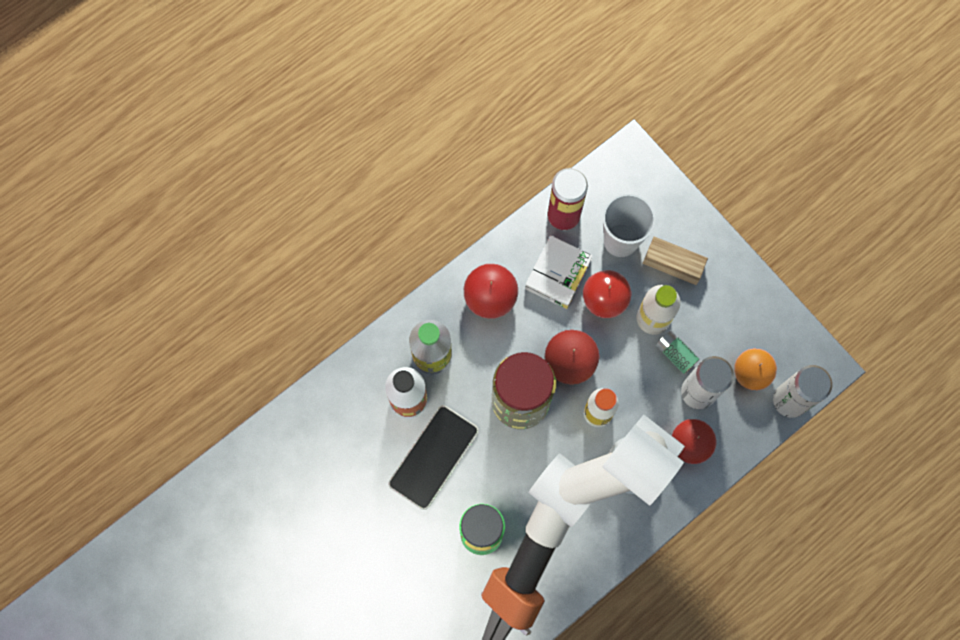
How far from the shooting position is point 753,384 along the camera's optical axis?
1.766 meters

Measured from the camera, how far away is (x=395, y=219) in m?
2.508

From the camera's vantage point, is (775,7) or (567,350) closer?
(567,350)

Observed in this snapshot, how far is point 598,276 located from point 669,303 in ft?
0.426

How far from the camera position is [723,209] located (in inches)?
99.08

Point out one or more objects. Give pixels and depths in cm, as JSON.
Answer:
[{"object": "can", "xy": [802, 391], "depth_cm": 167.1}, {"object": "cup", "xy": [627, 224], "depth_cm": 186.3}]

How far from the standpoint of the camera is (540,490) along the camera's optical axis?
1460 mm

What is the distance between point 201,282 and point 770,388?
48.17 inches

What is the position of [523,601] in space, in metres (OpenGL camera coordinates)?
(0.054, -0.352, -1.499)

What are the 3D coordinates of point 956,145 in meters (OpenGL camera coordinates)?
(1.016, 0.372, -2.555)

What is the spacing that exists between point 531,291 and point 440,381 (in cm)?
19.7

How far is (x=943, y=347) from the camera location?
244.3 cm

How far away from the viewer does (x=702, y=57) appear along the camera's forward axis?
260.5 cm

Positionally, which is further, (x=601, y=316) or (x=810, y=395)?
(x=601, y=316)

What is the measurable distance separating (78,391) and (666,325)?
4.138 feet

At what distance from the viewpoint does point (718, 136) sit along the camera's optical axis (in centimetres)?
255.8

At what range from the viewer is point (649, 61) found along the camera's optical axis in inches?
102.43
